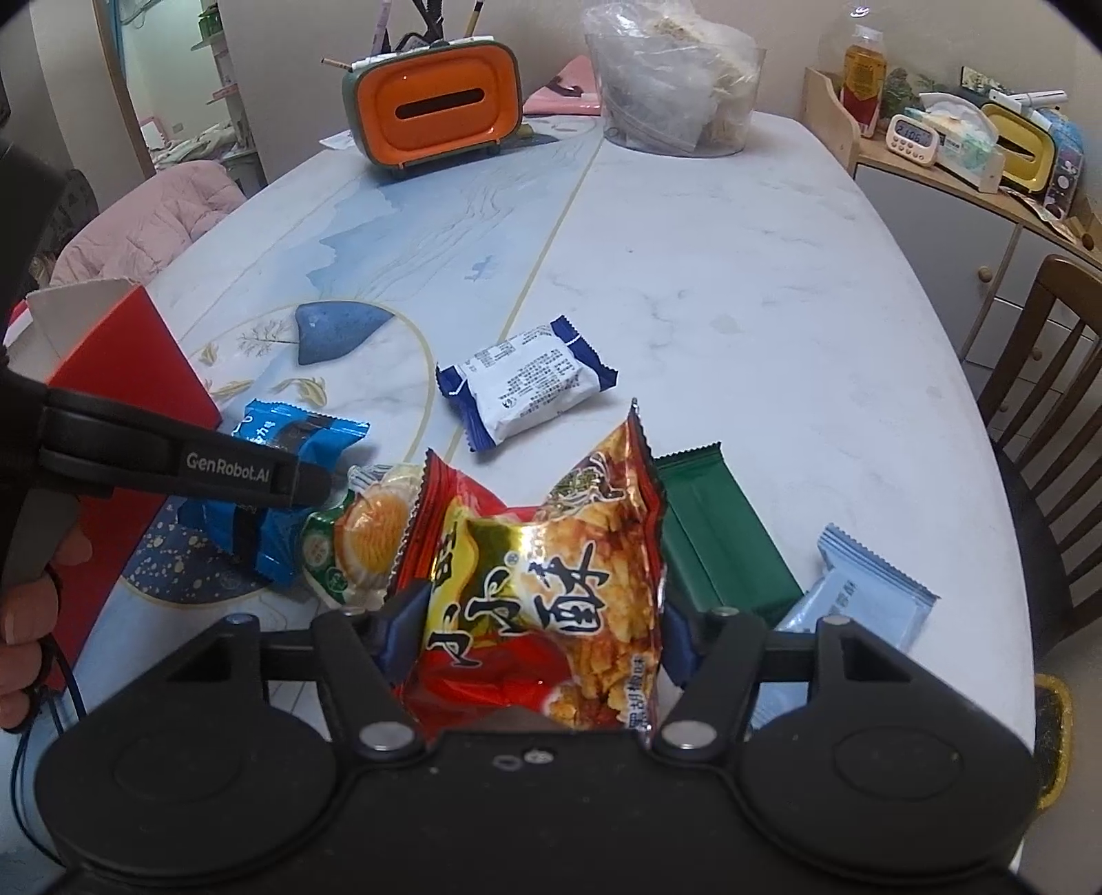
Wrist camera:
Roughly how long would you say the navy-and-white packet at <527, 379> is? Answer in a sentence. The true length of the navy-and-white packet at <527, 379>, not its pixel size, is 3.0 inches.
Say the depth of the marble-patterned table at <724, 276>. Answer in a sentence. Looking through the camera, the marble-patterned table is about 13.1 inches away.
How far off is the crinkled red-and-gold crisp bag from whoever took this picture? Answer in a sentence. As far as I can tell, the crinkled red-and-gold crisp bag is 4.6 inches from the camera.
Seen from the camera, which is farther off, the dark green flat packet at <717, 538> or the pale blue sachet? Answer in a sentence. Of the pair the dark green flat packet at <717, 538> and the pale blue sachet, the one farther out is the dark green flat packet.
